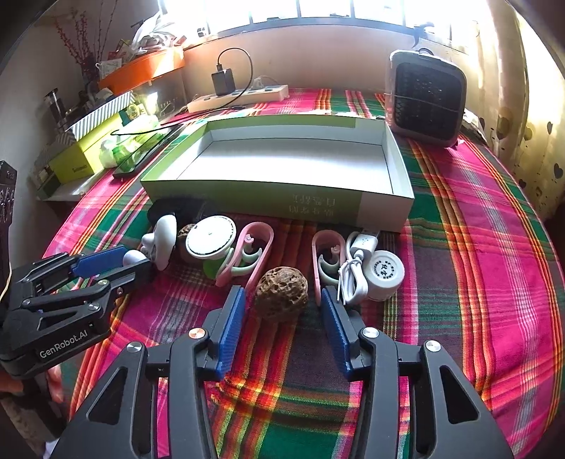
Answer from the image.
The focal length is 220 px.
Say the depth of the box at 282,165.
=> 222 millimetres
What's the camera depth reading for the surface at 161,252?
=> 140 millimetres
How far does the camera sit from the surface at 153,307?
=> 133 millimetres
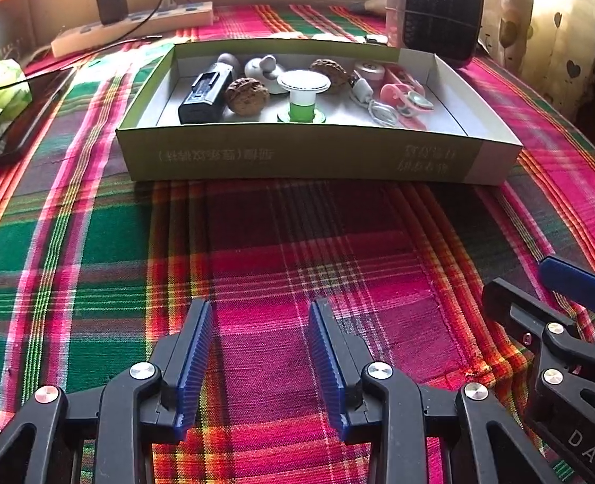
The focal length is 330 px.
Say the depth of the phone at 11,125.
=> 220 millimetres
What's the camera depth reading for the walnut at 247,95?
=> 199 millimetres
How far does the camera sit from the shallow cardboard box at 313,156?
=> 165 millimetres
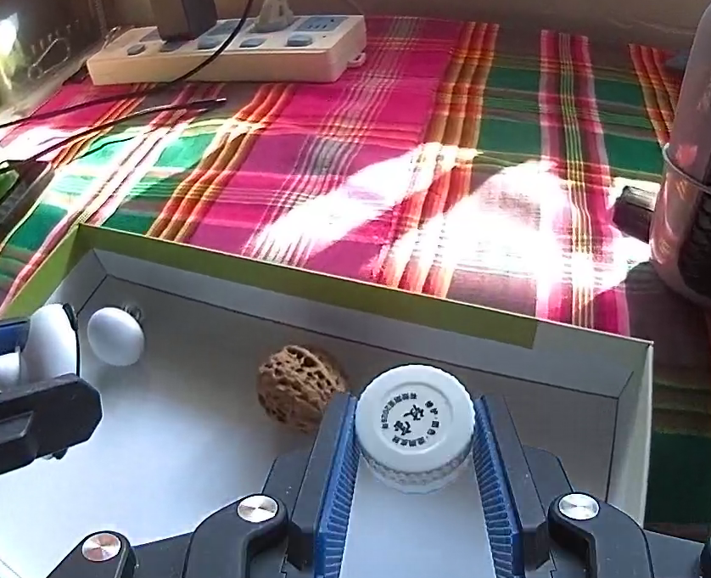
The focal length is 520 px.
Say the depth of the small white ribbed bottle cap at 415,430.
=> 109 millimetres
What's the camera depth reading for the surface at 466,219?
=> 238 millimetres
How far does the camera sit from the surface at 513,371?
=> 174 millimetres
